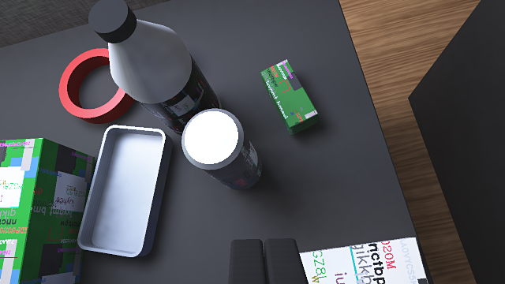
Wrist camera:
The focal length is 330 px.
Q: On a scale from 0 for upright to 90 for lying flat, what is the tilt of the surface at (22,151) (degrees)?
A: 90°.
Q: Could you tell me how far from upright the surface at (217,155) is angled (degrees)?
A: 90°.
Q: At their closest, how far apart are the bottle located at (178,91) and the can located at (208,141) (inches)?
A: 1.3 in.
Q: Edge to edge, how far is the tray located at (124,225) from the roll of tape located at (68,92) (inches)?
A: 0.8 in.
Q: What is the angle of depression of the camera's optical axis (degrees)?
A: 72°.
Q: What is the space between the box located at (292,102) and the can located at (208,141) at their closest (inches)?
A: 1.8 in.
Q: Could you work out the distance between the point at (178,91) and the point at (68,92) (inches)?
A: 8.8 in.
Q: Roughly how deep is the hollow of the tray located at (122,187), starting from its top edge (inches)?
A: 0.9 in.
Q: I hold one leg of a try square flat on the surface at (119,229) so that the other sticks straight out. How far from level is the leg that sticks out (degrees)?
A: 90°.
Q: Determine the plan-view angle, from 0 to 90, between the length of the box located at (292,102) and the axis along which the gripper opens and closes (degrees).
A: 66°.
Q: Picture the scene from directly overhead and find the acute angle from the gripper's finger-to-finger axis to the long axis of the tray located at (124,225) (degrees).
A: 81°.
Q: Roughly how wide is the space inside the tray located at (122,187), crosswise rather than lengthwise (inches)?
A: 2.9 in.
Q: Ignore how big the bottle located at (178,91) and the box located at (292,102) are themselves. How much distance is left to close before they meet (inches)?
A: 2.4 in.
